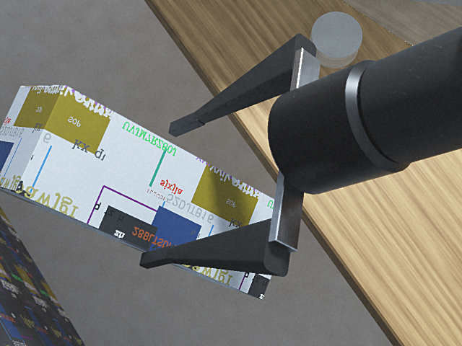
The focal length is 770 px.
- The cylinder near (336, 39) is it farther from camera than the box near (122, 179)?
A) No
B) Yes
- B)
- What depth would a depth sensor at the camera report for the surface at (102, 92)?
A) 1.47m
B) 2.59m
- A)
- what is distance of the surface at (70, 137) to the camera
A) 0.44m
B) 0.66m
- A)
